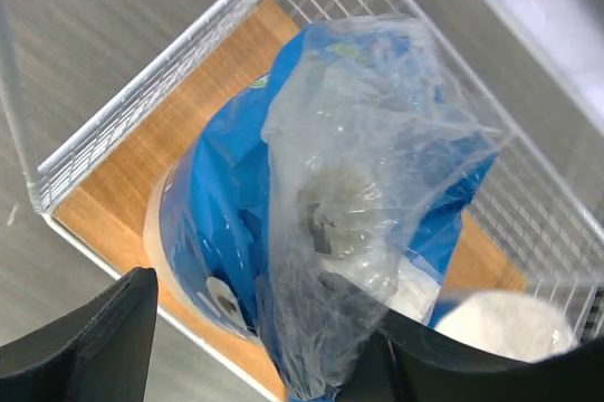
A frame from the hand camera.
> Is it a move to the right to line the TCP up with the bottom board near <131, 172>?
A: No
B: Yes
A
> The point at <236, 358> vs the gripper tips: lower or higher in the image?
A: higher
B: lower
B
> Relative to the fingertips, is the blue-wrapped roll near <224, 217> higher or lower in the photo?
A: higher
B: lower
A
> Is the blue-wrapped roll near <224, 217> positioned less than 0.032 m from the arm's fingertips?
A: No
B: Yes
A
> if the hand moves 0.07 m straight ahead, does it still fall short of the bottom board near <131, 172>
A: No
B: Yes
B
